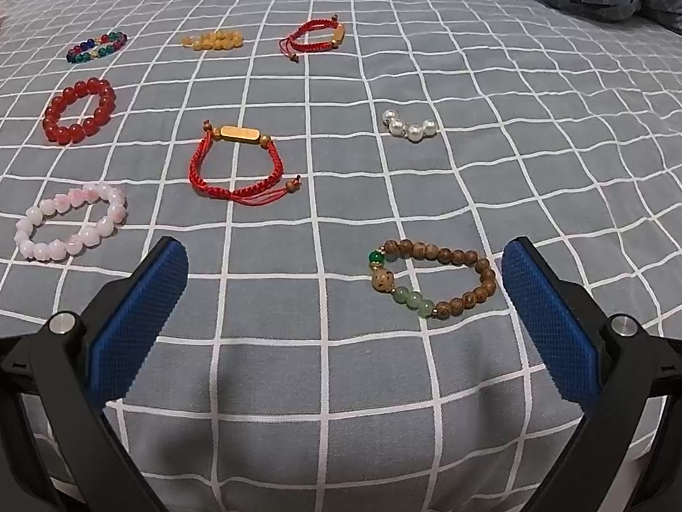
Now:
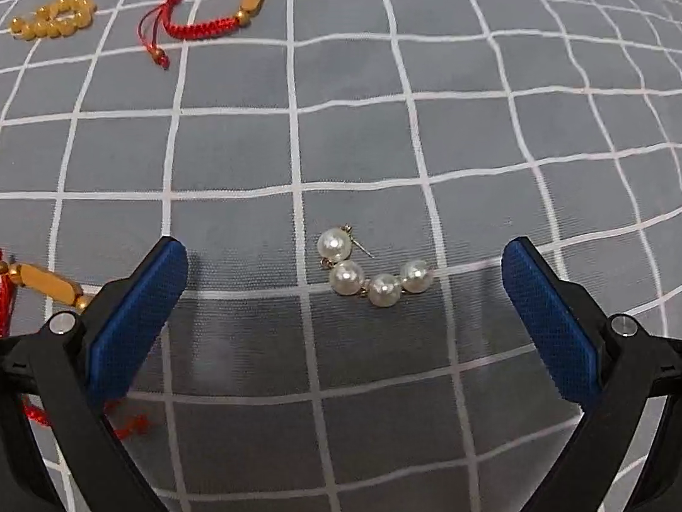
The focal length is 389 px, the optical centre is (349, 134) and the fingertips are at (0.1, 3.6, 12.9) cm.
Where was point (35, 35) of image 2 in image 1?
[202, 48]
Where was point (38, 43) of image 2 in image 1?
[205, 51]
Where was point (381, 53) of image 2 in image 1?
[406, 58]
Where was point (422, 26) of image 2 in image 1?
[426, 48]
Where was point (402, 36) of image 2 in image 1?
[415, 52]
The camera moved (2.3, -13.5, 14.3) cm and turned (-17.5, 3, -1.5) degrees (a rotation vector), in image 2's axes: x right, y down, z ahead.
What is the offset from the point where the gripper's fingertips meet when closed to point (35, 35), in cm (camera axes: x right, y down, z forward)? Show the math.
Match in image 1: (202, 48)
Lens distortion: too large to triangulate
Depth by eye ≈ 16.5 cm
Right of the camera ≈ -18.1 cm
Down from the camera ≈ -5.7 cm
From the fingertips = (right, down, depth) − fingertips = (-18.1, -5.7, 16.5) − (0.1, 3.6, 12.9) = (-18.2, -9.3, 3.6) cm
Between the fingers? no
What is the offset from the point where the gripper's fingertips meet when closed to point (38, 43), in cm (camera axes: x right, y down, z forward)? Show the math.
Match in image 1: (205, 51)
Lens distortion: too large to triangulate
Depth by eye ≈ 16.2 cm
Right of the camera ≈ -17.5 cm
Down from the camera ≈ -5.1 cm
From the fingertips = (right, down, depth) − fingertips = (-17.5, -5.1, 16.2) − (0.1, 3.6, 12.9) = (-17.6, -8.7, 3.3) cm
Between the fingers? no
